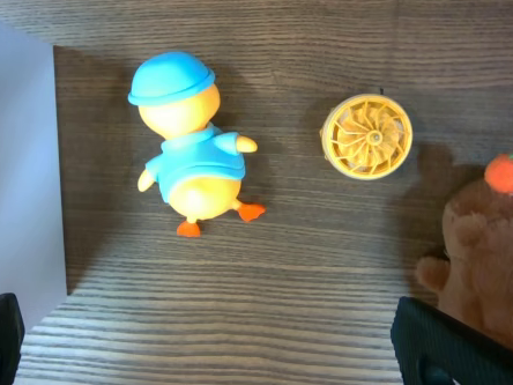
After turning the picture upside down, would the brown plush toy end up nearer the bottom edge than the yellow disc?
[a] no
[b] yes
[a] no
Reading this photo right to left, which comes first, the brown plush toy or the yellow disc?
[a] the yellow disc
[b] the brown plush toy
[b] the brown plush toy
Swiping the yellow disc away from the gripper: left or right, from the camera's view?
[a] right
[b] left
[a] right
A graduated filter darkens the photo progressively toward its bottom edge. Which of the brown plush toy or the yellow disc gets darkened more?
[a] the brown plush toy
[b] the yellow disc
[a] the brown plush toy
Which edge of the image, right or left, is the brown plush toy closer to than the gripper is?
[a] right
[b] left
[a] right
